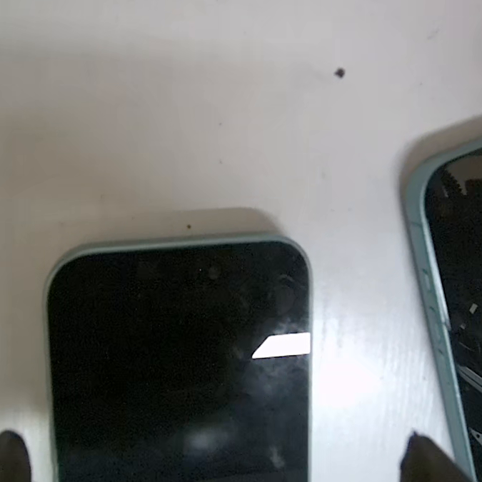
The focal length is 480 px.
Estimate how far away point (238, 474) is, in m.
0.137
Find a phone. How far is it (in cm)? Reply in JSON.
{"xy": [177, 325], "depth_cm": 12.8}
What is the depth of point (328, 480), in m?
0.152
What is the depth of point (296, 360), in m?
0.136
